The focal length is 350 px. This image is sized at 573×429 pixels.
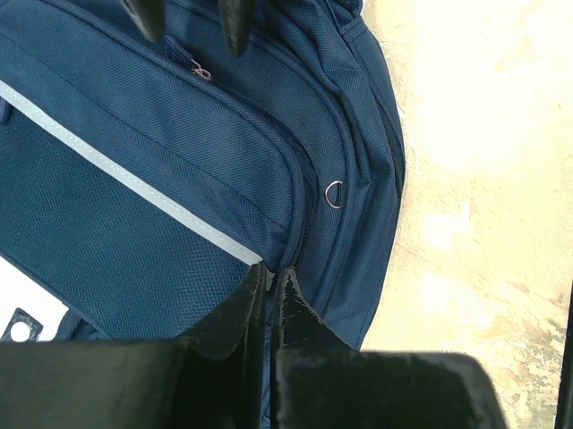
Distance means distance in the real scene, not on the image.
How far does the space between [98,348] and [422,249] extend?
0.229m

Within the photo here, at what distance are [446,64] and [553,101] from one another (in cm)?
6.7

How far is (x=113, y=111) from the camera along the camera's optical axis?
16.2 cm

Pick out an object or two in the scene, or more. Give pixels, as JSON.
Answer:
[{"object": "D-ring", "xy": [333, 192]}]

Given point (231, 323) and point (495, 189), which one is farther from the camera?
point (495, 189)

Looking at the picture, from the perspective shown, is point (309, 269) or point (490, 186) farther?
point (490, 186)

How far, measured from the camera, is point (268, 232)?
0.144 m

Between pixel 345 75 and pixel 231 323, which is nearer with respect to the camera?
pixel 231 323

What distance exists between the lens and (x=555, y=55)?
20.3 centimetres

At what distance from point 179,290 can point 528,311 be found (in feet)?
0.729

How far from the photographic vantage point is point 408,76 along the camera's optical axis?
22.0 centimetres

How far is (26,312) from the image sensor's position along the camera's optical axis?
0.227 m

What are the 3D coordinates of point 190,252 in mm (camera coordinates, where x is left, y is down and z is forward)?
(48, 16, 163)

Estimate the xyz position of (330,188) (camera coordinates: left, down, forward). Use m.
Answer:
(-0.018, -0.014, 0.163)

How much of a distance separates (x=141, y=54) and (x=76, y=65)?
0.125ft

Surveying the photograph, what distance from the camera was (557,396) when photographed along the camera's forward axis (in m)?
0.235

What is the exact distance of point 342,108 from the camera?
0.167 m

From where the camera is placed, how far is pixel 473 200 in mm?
225
